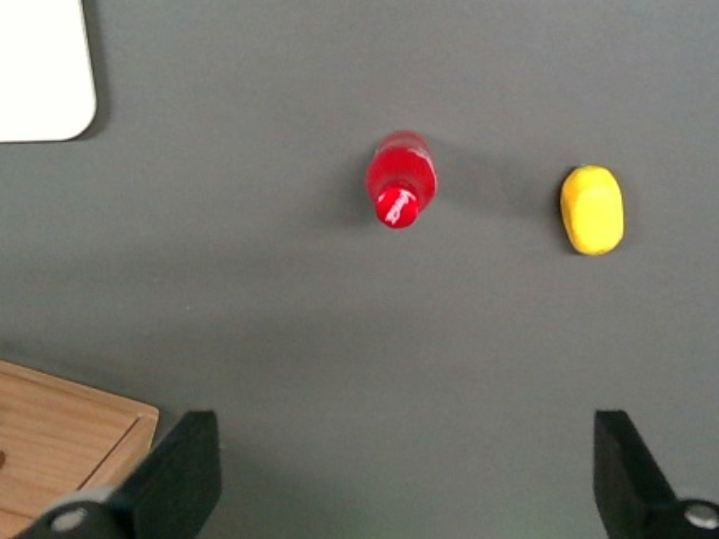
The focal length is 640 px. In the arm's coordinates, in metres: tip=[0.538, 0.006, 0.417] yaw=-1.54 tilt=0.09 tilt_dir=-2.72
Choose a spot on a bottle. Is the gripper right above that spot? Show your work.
Bottle: pixel (400, 177)
Spot straight below the gripper: (410, 197)
Gap right in the picture ≈ -0.007 m
Gap up in the picture ≈ 0.009 m
Picture right, in the arm's axes = (cos(yaw), sin(yaw)) = (cos(-1.54), sin(-1.54)) = (0.031, -1.000)
Picture up, in the arm's axes = (-sin(yaw), cos(yaw)) = (1.000, 0.031)
Move = gap right · picture right + gap up · picture up = -0.007 · (0.031, -1.000) + 0.009 · (1.000, 0.031) = (0.009, 0.007) m
Target = tip + move = (0.538, 0.006) + (0.009, 0.007) = (0.547, 0.013) m
Distance to move = √(0.009² + 0.007²) = 0.011 m
Lined up (within 0.02 m)? 0.011 < 0.02, so yes
